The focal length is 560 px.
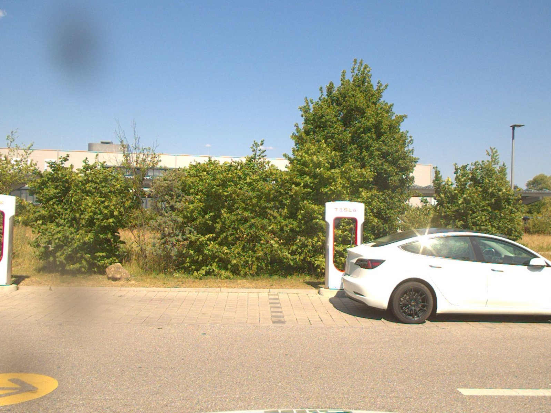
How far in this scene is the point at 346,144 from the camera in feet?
51.5

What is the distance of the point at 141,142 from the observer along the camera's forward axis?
13574mm

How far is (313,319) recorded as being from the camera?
8.90 metres

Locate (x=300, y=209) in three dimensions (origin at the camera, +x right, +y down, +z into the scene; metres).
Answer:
(0.62, 0.07, 13.61)

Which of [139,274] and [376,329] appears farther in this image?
[139,274]

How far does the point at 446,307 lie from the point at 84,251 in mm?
8507

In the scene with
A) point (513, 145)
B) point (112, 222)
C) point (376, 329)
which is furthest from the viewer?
point (513, 145)

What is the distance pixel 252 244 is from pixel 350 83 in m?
5.88

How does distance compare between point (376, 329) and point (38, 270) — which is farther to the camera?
point (38, 270)

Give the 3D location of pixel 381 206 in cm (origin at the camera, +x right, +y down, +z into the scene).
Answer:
(266, 0, 1393)

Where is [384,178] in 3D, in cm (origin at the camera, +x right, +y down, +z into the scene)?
(315, -76, 1600)

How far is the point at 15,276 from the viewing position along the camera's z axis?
1246 centimetres

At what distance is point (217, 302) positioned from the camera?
33.4 feet

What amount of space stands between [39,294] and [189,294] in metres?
2.85

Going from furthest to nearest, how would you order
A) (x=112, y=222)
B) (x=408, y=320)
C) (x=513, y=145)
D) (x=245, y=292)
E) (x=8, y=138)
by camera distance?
(x=8, y=138), (x=513, y=145), (x=112, y=222), (x=245, y=292), (x=408, y=320)

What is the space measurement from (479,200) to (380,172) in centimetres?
341

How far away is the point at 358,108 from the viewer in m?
16.0

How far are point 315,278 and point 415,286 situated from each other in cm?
477

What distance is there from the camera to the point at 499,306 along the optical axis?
8.90 meters

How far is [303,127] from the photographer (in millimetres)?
17176

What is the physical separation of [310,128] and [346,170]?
396cm

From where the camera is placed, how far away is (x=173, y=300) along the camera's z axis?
10.2 meters

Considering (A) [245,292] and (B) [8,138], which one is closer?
(A) [245,292]
